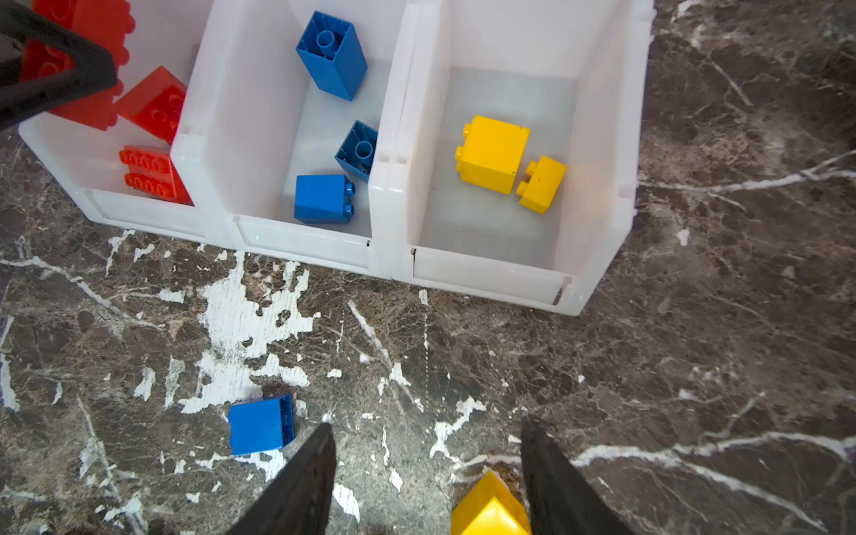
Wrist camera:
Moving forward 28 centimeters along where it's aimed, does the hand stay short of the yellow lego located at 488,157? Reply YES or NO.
NO

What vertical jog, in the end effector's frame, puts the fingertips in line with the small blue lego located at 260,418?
9.7 centimeters down

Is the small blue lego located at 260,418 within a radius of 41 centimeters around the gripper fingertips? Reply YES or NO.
YES

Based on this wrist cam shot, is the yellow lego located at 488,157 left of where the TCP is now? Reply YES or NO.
NO

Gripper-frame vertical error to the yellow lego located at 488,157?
5.9 centimeters up

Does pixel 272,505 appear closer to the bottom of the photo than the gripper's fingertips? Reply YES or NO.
YES

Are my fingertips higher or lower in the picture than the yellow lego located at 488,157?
lower

